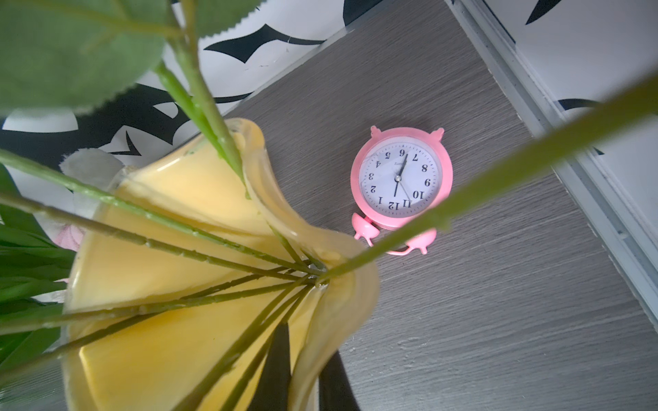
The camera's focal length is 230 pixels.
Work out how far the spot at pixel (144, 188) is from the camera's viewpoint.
around 11.6 cm

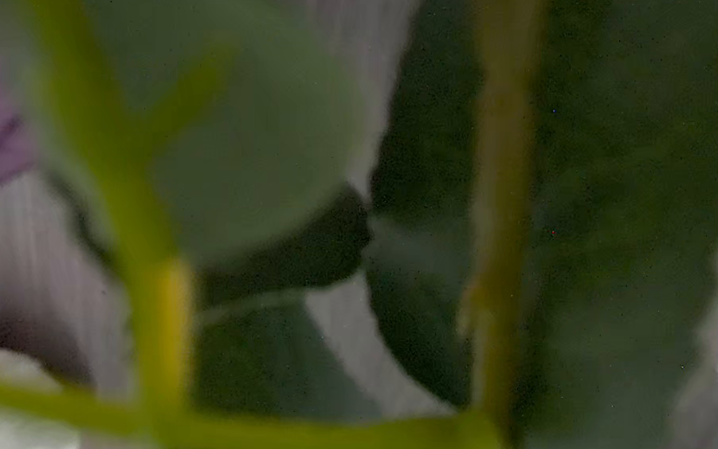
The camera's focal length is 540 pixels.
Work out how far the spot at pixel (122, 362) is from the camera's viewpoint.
around 17.5 cm

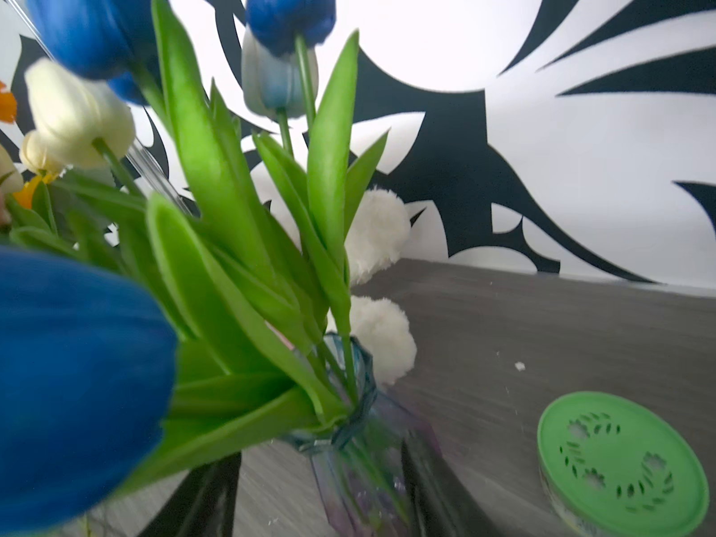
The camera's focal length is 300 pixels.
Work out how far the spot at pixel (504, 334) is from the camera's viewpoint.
around 30.2 cm

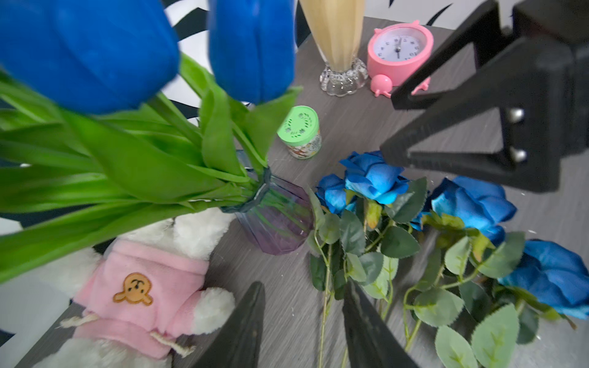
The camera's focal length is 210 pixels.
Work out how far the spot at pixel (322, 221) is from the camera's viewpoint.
around 25.2 cm

